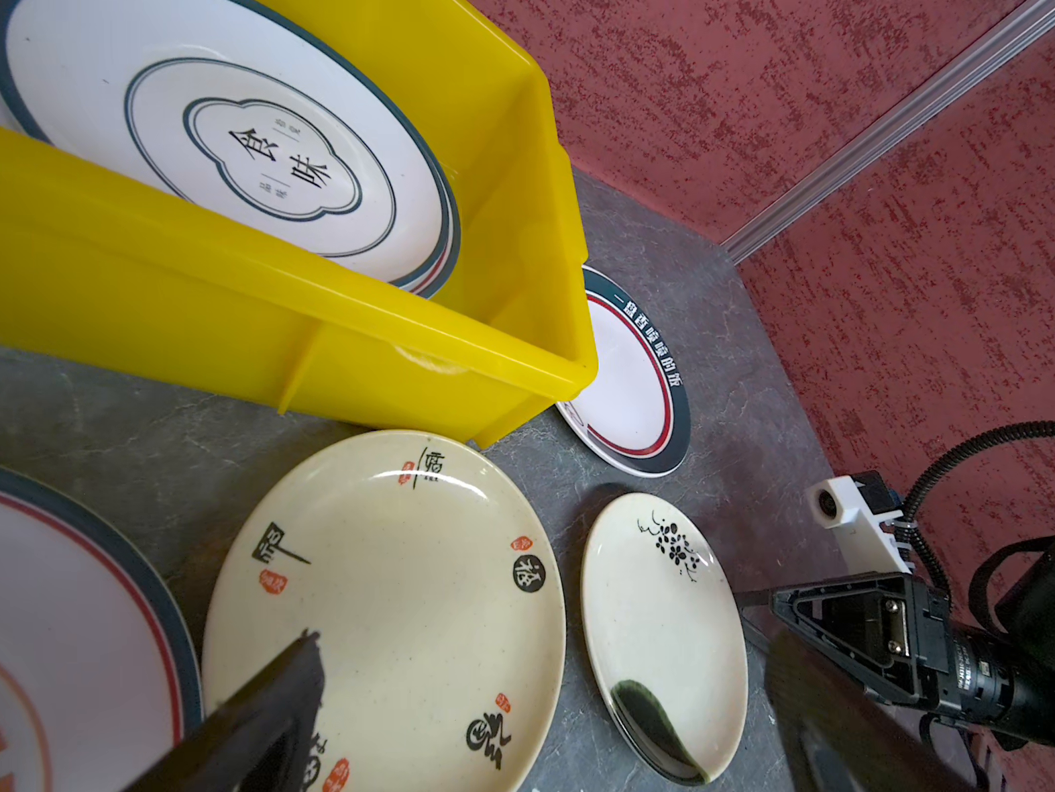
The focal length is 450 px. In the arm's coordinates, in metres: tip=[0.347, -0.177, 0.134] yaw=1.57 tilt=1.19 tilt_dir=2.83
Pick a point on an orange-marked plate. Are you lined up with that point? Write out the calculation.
Orange-marked plate: pixel (10, 628)
Going straight down, the gripper lands at: (346, 703)
Offset right in the image: about -0.097 m
Offset up in the image: about 0.013 m
Image right, in the arm's axes = (cos(yaw), sin(yaw)) = (cos(1.57), sin(1.57)) = (0.001, 1.000)
Image up, in the arm's axes = (-sin(yaw), cos(yaw)) = (-1.000, 0.001)
Move = offset right * image right + offset up * image up = -0.097 * (0.001, 1.000) + 0.013 * (-1.000, 0.001) = (-0.013, -0.097) m
Goal = tip + move = (0.347, -0.177) + (-0.013, -0.097) = (0.334, -0.274) m
Length of the move = sqrt((-0.013)^2 + (-0.097)^2) = 0.098 m
Lined up (within 0.02 m)? 0.098 >= 0.02, so no
